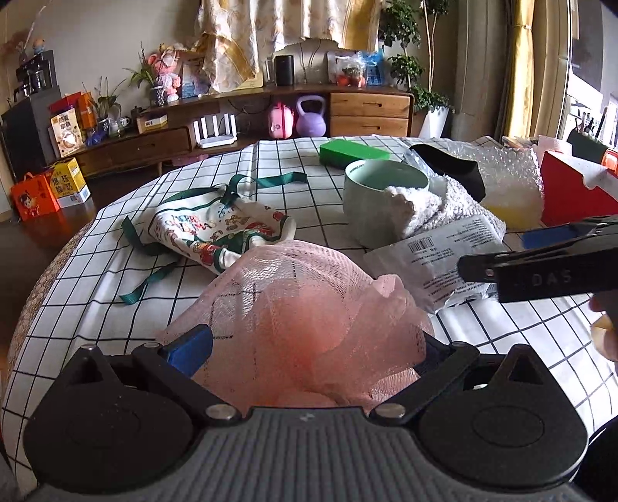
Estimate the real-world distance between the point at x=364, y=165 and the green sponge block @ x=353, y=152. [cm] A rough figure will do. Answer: Roughly 16cm
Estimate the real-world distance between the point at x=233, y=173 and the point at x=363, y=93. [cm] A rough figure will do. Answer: Roughly 136cm
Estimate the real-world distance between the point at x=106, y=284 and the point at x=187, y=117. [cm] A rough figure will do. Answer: Roughly 165cm
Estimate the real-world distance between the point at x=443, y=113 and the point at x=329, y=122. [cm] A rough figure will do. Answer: Roughly 78cm
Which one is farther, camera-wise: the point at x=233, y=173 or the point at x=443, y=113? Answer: The point at x=443, y=113
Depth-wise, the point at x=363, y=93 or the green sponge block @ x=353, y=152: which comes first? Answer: The green sponge block @ x=353, y=152
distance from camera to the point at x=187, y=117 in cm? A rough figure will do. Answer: Roughly 155cm
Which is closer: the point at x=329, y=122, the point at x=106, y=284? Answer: The point at x=106, y=284
